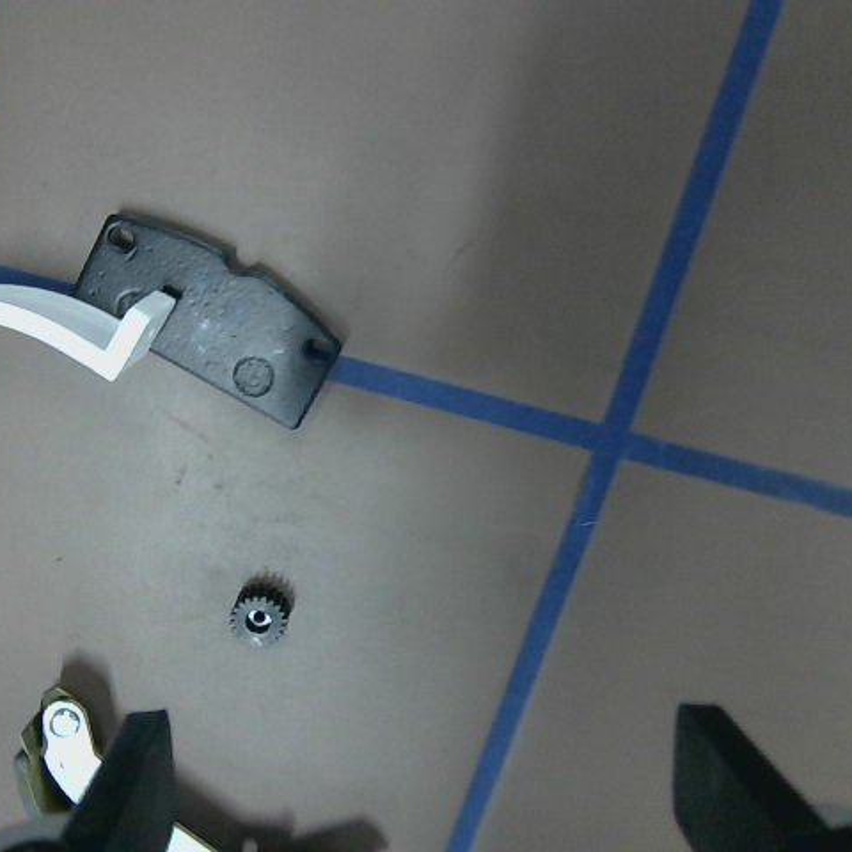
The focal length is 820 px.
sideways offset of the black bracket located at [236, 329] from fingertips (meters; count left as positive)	+0.05
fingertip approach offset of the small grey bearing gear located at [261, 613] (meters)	0.15
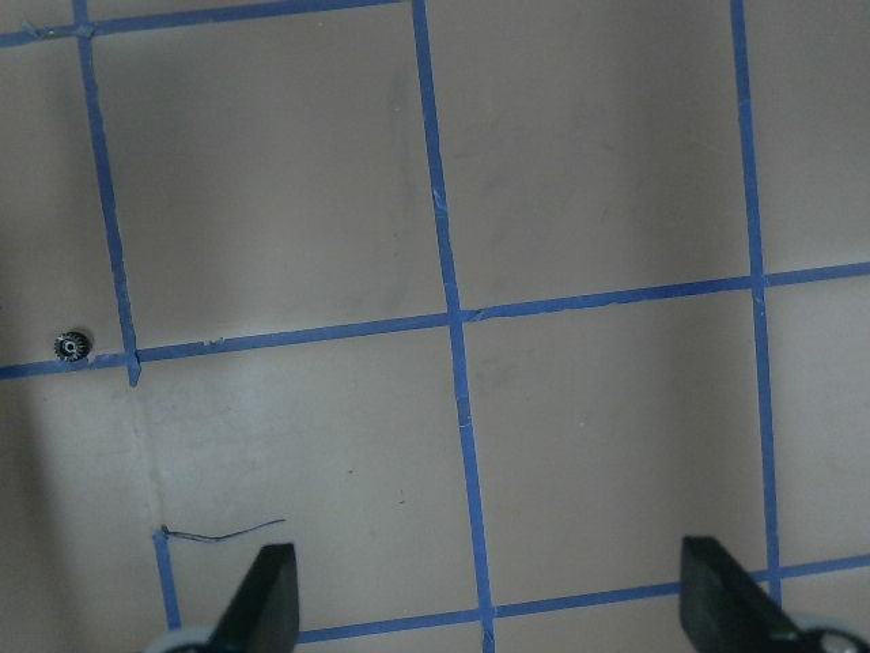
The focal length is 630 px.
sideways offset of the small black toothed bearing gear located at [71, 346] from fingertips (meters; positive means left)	+0.29
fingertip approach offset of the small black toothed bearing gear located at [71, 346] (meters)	0.31
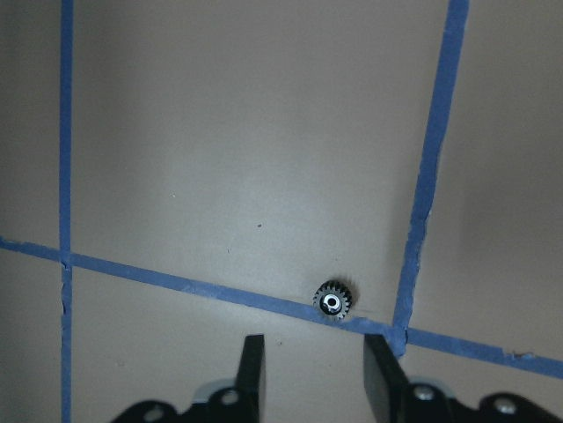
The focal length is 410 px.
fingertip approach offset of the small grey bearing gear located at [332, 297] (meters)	0.08
